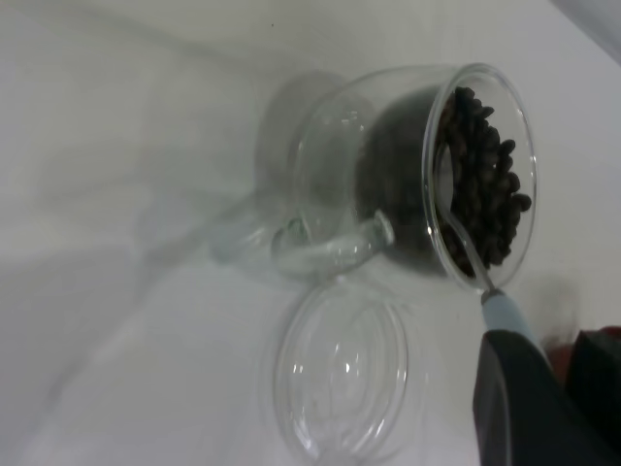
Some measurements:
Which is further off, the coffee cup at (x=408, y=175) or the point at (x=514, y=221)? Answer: The point at (x=514, y=221).
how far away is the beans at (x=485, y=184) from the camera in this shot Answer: 24.9 centimeters.
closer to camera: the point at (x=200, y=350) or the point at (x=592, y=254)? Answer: The point at (x=200, y=350).
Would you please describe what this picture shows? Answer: A clear glass container with a handle holds dark beans and a spoon, with a clear round lid lying beside it on a pale surface and black gripper parts at the lower right.
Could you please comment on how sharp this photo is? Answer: The photo is rather soft and slightly blurry.
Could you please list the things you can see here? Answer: Glass container, dark beans, spoon, clear lid, black gripper
